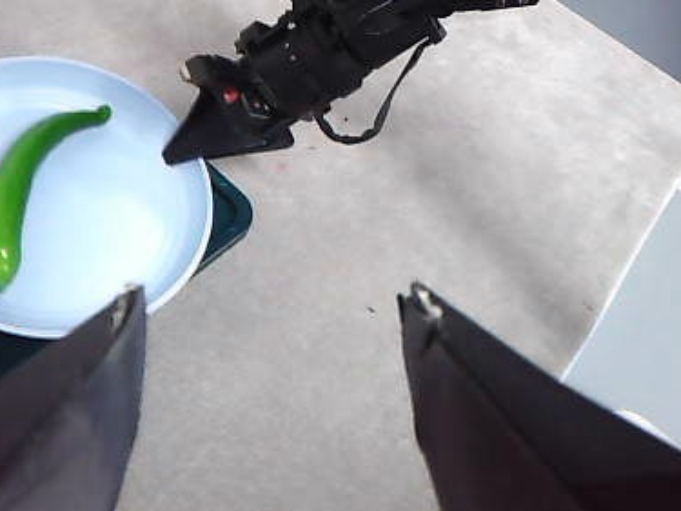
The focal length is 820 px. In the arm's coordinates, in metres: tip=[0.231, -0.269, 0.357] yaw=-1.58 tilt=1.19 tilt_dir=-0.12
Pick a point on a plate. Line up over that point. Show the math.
Plate: at (128, 219)
Spot straight below the gripper: below the image
Offset right in the image ≈ -0.017 m
Offset up in the image ≈ 0.292 m
Image right, in the arm's axes = (cos(yaw), sin(yaw)) = (cos(-1.58), sin(-1.58)) = (-0.009, -1.000)
Image up, in the arm's axes = (-sin(yaw), cos(yaw)) = (1.000, -0.009)
Move = offset right × image right + offset up × image up = -0.017 × (-0.009, -1.000) + 0.292 × (1.000, -0.009) = (0.292, 0.014) m
Target = tip + move = (0.231, -0.269) + (0.292, 0.014) = (0.523, -0.255) m
Length of the move = √(0.292² + 0.014²) = 0.292 m
Lined up to begin with (within 0.02 m)? 0.292 ≥ 0.02, so no
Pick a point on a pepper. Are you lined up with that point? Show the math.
Pepper: at (19, 197)
Spot straight below the gripper: below the image
Offset right in the image ≈ -0.087 m
Offset up in the image ≈ 0.284 m
Image right, in the arm's axes = (cos(yaw), sin(yaw)) = (cos(-1.58), sin(-1.58)) = (-0.009, -1.000)
Image up, in the arm's axes = (-sin(yaw), cos(yaw)) = (1.000, -0.009)
Move = offset right × image right + offset up × image up = -0.087 × (-0.009, -1.000) + 0.284 × (1.000, -0.009) = (0.285, 0.084) m
Target = tip + move = (0.231, -0.269) + (0.285, 0.084) = (0.516, -0.185) m
Length of the move = √(0.285² + 0.084²) = 0.297 m
Lined up (within 0.02 m)? 0.297 ≥ 0.02, so no
